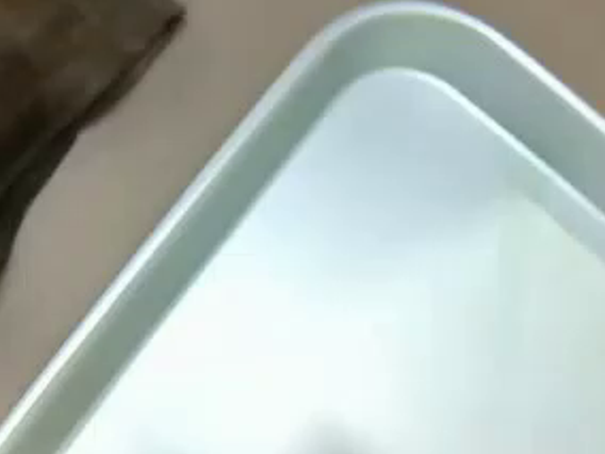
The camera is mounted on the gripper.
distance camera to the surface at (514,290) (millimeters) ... 269
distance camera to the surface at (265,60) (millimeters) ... 271
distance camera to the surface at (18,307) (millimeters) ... 236
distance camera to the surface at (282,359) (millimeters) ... 247
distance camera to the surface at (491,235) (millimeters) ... 272
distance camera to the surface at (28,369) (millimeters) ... 233
